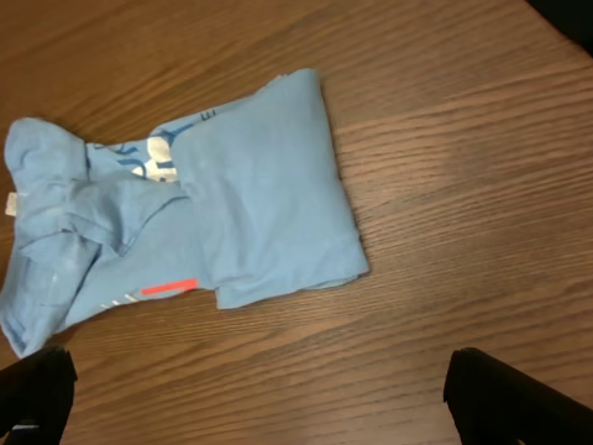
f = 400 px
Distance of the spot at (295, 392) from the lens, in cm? 34.8 centimetres.
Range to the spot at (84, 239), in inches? 14.2 inches.
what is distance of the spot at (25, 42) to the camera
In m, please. 0.458 metres.
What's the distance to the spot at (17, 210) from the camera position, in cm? 41.2 centimetres.
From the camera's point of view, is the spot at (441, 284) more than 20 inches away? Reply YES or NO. NO.
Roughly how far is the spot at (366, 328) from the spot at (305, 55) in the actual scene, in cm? 25.3 centimetres.
